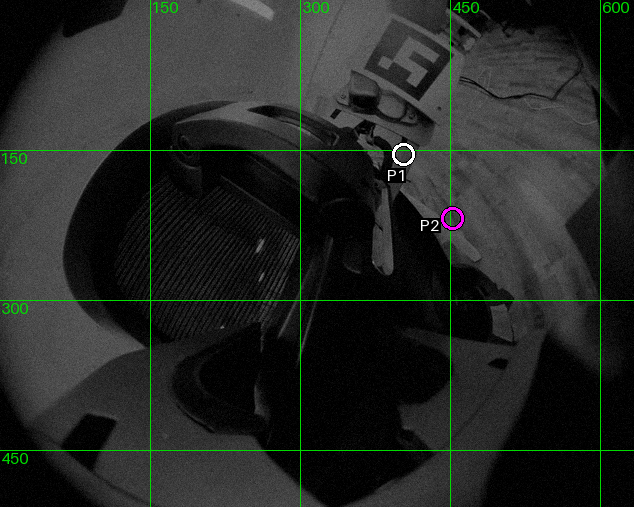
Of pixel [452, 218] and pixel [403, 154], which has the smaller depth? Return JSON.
{"answer": "pixel [403, 154]"}

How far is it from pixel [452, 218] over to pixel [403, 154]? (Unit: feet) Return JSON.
{"answer_ft": 5.5}

